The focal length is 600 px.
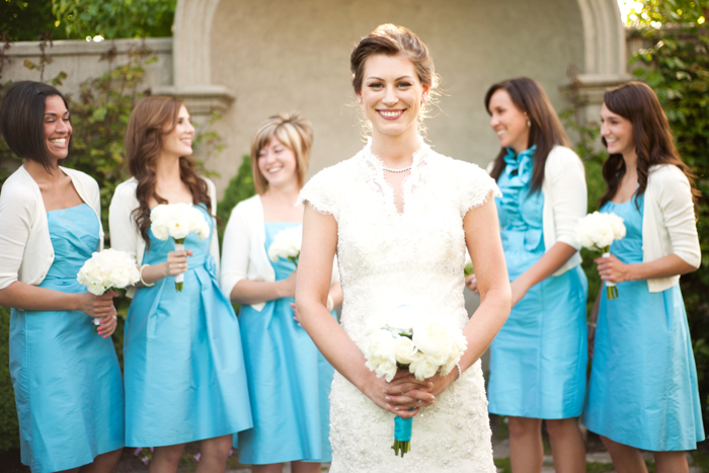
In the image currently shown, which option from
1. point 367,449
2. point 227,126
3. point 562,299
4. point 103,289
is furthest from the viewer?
point 227,126

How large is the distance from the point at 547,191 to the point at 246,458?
92.9 inches

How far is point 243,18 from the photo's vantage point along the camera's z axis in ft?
21.1

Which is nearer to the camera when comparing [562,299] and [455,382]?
[455,382]

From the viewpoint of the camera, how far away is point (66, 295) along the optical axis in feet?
10.3

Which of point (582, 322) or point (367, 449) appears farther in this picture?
point (582, 322)

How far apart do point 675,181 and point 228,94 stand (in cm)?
425

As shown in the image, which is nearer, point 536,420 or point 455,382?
point 455,382

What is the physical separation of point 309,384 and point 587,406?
5.48ft

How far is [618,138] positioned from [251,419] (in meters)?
2.71

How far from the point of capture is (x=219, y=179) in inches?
251

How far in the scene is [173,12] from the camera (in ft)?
22.7

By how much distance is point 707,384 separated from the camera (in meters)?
4.95

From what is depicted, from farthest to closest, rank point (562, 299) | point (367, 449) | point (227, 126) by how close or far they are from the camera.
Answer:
point (227, 126)
point (562, 299)
point (367, 449)

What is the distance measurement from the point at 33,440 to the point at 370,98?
7.96 feet

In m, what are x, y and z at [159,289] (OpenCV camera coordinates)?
(-1.11, 0.30, 3.40)

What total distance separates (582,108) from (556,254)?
3.15 meters

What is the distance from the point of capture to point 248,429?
3.40 meters

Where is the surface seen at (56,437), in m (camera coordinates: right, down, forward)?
(-1.52, 1.02, 3.05)

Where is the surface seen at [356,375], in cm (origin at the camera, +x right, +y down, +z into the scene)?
(1, 50, 214)

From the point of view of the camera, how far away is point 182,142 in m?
3.66

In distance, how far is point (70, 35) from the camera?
18.2 ft

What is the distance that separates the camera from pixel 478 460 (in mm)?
2277
